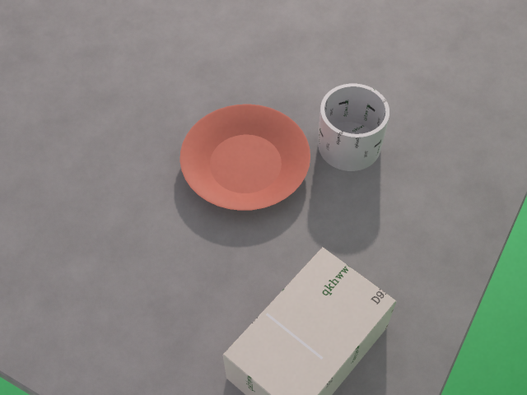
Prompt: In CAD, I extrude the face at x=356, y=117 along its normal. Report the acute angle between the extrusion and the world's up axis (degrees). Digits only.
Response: 88

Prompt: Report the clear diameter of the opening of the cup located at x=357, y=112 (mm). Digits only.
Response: 67

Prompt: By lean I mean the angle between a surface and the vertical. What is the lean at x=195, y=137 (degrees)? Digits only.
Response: 59

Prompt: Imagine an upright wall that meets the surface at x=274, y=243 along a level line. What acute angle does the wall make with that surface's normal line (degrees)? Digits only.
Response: 0

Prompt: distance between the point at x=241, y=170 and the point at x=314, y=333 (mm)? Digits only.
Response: 242

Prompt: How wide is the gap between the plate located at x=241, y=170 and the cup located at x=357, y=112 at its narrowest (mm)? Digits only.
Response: 14

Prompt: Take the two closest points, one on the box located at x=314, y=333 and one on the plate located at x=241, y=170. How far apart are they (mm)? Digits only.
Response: 89

